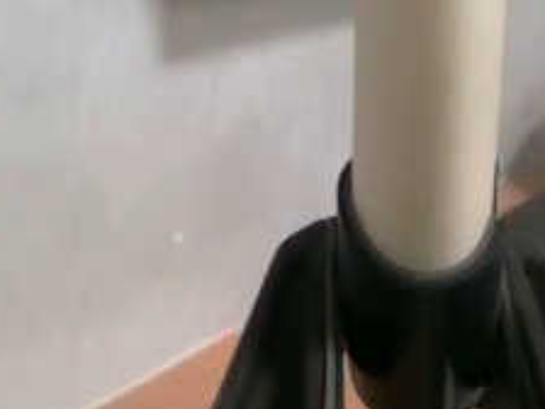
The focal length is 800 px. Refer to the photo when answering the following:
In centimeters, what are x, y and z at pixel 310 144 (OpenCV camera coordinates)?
(4.5, -6.6, 91.3)

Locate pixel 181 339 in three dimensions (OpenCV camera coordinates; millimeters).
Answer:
(-97, 147, 862)

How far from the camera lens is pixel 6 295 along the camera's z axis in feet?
2.30

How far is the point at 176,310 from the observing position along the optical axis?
0.85 metres

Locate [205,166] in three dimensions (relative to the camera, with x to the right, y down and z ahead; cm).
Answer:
(-6.6, -3.7, 83.0)

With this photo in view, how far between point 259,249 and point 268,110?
0.16m

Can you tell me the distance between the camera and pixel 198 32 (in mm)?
781

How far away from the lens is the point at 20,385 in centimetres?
73.0

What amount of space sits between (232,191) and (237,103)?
0.302 feet

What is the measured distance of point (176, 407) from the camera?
76.0 centimetres

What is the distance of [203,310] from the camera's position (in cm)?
88.0

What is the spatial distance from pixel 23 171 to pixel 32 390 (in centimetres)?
20.6

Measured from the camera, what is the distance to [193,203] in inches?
32.89

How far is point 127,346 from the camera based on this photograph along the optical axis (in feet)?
2.67

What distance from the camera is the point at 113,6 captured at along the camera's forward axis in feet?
2.34
